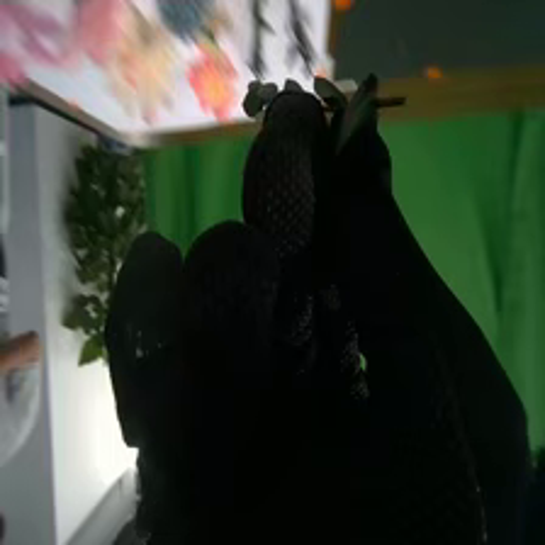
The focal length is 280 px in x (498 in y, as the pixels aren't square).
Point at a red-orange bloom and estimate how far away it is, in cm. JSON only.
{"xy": [212, 83], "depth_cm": 29.1}
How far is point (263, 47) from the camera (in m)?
0.258
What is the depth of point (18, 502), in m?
2.579
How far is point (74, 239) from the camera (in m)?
2.760
